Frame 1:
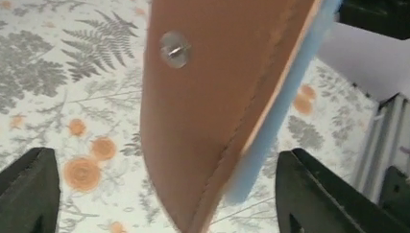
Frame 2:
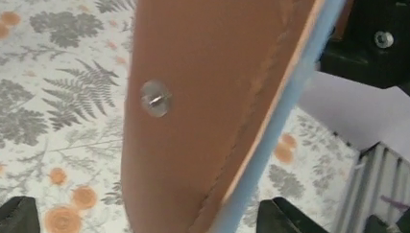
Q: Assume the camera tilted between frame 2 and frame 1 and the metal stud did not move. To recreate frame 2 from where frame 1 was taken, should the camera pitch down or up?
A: Up.
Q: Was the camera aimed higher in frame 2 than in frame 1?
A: Yes.
